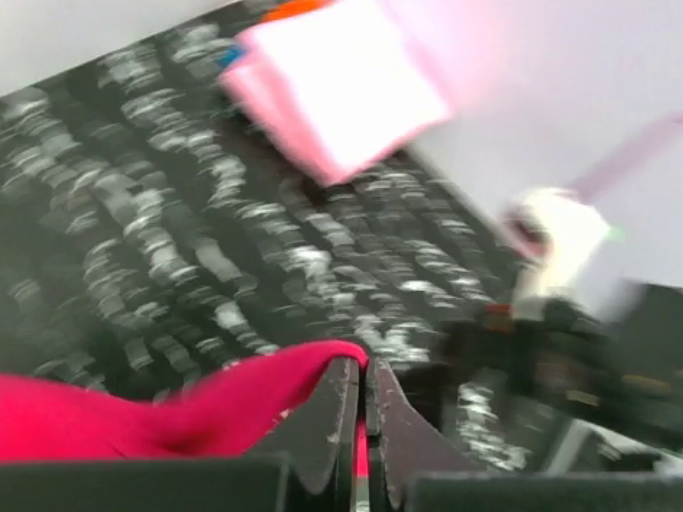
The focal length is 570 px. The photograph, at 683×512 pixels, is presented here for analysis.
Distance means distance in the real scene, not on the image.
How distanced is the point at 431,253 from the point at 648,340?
0.493 metres

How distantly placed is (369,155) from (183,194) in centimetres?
23.4

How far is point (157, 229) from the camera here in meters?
0.627

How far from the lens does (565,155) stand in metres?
0.749

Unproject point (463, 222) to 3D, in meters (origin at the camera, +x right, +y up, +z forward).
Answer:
(0.174, 0.048, 0.798)

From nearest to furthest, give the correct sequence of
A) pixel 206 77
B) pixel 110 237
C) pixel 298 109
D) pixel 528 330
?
pixel 528 330 → pixel 110 237 → pixel 298 109 → pixel 206 77

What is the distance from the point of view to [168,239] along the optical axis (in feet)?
2.053

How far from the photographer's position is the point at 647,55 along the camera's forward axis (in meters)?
0.621

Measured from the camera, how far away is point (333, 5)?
2.532 ft

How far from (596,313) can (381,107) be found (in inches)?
17.80

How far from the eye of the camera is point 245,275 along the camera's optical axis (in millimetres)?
637

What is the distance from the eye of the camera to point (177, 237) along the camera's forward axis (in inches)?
24.81

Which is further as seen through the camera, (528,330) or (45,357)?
(45,357)

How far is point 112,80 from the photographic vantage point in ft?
2.293

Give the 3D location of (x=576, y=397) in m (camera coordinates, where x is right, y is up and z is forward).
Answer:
(0.140, -0.084, 0.324)

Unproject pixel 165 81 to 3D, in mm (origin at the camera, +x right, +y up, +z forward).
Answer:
(-218, 216, 726)

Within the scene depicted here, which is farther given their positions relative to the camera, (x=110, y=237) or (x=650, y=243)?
(x=650, y=243)

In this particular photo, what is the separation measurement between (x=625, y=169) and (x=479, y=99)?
0.709 ft

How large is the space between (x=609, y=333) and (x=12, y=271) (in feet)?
1.738

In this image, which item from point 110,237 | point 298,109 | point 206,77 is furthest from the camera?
point 206,77

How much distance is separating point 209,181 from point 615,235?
545 millimetres

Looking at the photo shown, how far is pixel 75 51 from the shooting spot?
67.6 centimetres

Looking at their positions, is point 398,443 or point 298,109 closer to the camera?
point 398,443
